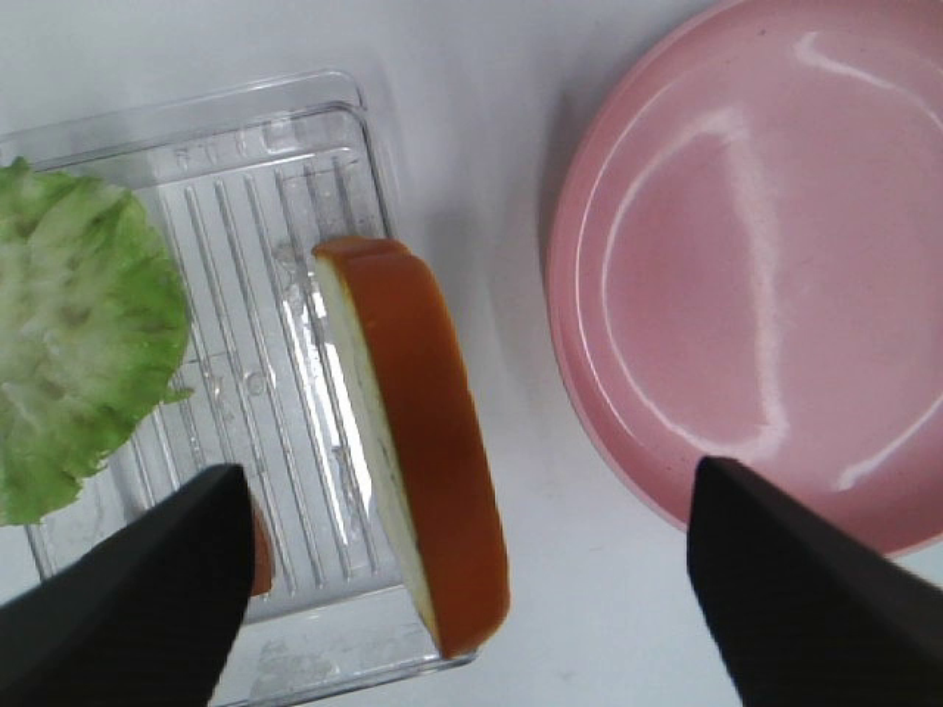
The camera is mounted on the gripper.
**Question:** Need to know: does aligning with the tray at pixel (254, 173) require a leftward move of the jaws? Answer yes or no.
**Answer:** yes

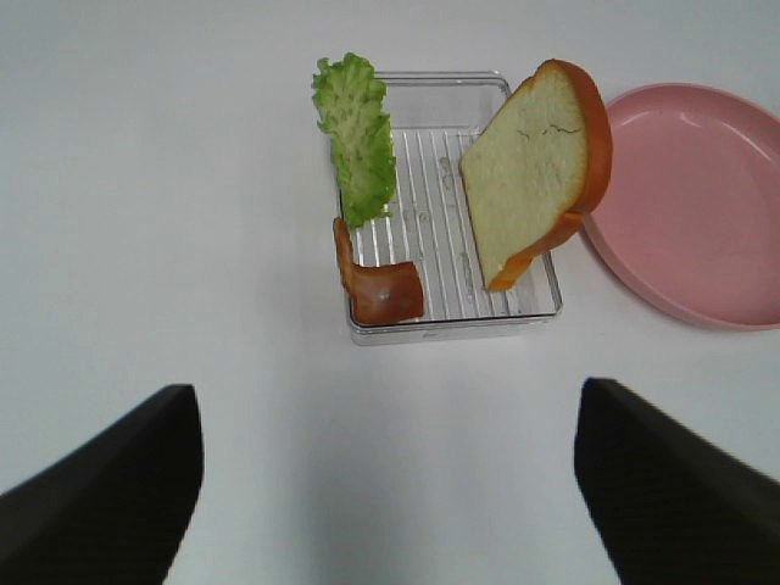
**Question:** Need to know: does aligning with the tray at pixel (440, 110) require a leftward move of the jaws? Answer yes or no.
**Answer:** no

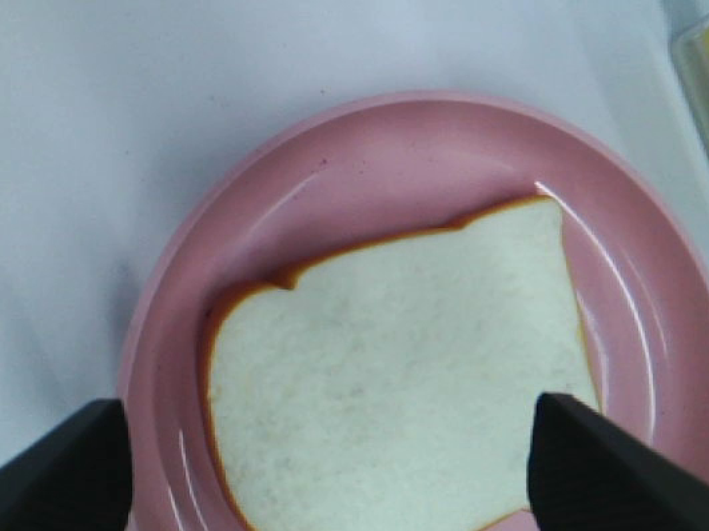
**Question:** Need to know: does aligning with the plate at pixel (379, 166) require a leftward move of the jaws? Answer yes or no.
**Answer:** no

